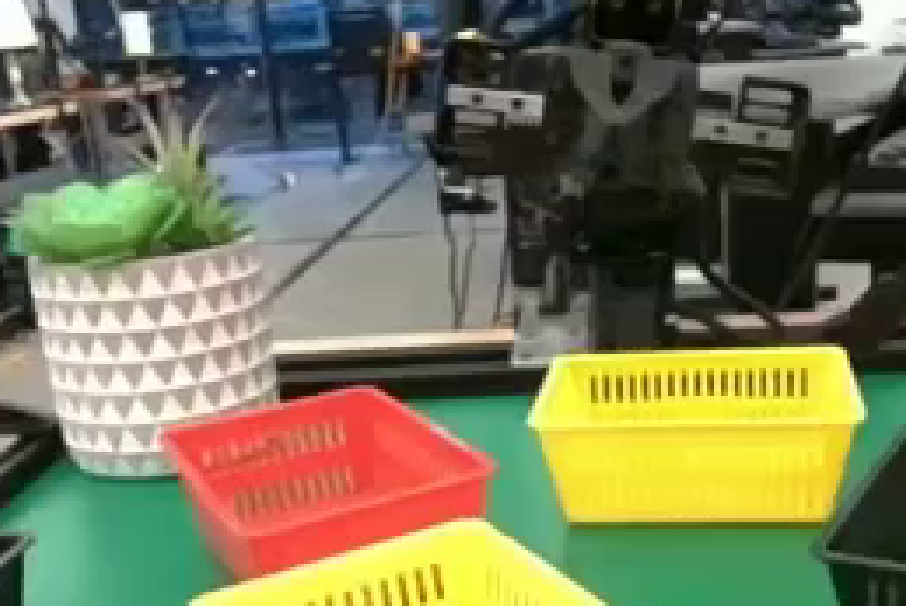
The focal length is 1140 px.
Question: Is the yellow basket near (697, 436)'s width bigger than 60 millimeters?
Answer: Yes.

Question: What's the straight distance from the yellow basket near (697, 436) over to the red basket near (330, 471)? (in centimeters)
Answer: 20.1

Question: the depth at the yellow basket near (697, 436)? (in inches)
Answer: 20.9

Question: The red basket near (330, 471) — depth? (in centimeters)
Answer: 60.7

